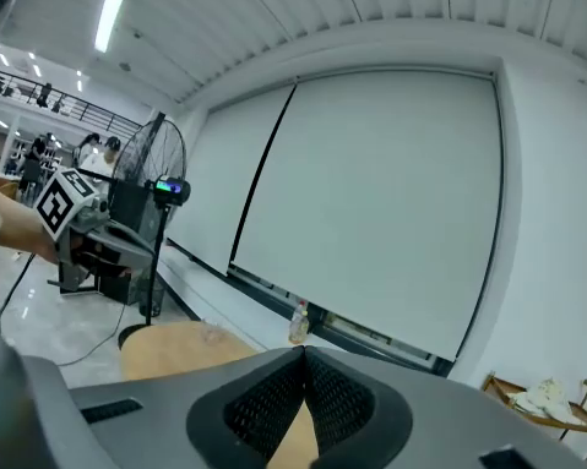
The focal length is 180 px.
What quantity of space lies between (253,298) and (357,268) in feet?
3.179

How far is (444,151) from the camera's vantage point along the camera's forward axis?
2.860ft

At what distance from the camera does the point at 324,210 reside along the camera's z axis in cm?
121.0

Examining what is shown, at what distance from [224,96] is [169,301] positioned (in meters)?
2.699

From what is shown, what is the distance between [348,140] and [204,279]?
178.2 centimetres

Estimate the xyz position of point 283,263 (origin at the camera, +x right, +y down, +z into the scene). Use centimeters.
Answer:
(-7.0, 20.5, 129.2)

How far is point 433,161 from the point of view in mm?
899

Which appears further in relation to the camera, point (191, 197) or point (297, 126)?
point (191, 197)

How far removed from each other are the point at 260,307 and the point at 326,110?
1684 mm

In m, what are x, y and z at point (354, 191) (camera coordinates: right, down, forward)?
(0.379, -0.275, 1.123)

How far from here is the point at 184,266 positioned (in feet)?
6.461

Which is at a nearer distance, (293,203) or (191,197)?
(293,203)

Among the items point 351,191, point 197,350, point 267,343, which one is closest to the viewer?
point 197,350

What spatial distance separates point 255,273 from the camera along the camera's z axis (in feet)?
4.641

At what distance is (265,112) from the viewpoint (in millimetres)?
1820

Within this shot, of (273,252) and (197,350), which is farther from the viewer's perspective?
(273,252)

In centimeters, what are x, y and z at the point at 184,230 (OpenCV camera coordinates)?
(-135.5, -7.0, 216.8)

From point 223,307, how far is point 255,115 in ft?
6.439

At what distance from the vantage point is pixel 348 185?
1.154 meters

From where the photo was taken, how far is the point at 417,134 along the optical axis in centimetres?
97.5

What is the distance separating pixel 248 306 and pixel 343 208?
1.035 metres

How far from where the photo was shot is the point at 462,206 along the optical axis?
0.773 m

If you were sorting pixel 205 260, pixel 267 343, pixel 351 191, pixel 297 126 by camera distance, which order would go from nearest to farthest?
pixel 267 343, pixel 351 191, pixel 297 126, pixel 205 260
